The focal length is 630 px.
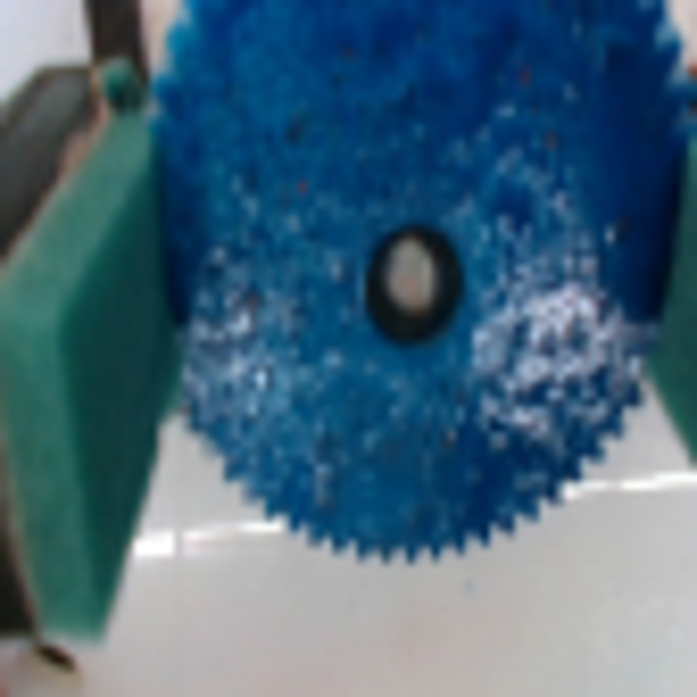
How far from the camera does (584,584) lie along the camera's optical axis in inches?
13.91

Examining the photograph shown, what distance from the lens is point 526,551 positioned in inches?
13.94

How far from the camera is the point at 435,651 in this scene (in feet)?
1.200

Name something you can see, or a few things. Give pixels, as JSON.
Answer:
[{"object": "blue gear", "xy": [394, 294]}]

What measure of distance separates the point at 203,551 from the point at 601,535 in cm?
23.6

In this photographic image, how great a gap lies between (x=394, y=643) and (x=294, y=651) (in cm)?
6.3

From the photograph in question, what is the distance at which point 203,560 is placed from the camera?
1.160 ft

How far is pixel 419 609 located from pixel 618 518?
0.429 feet

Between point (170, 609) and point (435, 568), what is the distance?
0.165 metres

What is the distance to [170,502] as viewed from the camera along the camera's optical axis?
0.350m

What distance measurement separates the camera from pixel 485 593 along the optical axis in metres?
0.356

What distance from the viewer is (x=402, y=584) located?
1.160 ft

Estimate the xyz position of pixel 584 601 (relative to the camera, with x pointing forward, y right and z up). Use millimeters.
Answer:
(356, 143, -156)

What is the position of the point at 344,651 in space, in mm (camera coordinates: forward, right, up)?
(367, -5, -189)

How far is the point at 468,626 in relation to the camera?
360 millimetres
